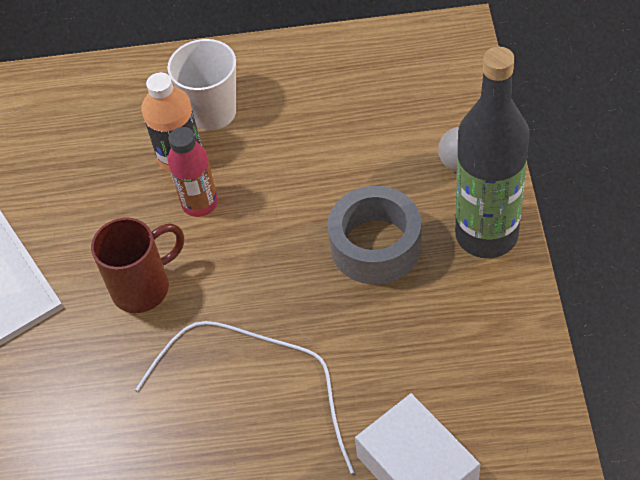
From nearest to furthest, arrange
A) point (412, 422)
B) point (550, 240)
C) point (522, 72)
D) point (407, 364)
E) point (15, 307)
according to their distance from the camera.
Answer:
point (412, 422)
point (407, 364)
point (15, 307)
point (550, 240)
point (522, 72)

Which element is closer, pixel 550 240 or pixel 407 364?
pixel 407 364

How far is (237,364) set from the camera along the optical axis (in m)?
1.30

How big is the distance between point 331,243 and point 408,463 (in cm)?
29.4

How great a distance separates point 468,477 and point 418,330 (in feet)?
0.67

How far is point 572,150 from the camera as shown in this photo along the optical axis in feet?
7.27

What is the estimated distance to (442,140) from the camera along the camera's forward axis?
4.600ft

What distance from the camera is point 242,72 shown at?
5.101 ft

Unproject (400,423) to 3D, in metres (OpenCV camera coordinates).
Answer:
(0.084, 0.191, 1.185)

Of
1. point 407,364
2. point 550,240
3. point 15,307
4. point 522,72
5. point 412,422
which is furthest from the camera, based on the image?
point 522,72

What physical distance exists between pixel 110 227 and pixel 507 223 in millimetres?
455

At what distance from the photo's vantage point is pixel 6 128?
1532 mm

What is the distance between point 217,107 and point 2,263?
0.33 meters

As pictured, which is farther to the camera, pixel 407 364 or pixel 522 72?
pixel 522 72

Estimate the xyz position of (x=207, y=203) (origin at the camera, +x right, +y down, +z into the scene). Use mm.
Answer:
(-139, -45, 1406)

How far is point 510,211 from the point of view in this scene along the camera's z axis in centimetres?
128.4

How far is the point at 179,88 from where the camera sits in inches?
56.36

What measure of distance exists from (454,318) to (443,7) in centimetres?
130.4

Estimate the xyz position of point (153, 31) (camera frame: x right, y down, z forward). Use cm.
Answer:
(-36.4, -45.6, 249.5)

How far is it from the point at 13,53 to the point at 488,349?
1575 millimetres

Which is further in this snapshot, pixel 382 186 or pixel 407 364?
pixel 382 186

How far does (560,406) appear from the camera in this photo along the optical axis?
48.67 inches

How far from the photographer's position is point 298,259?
1.37 meters
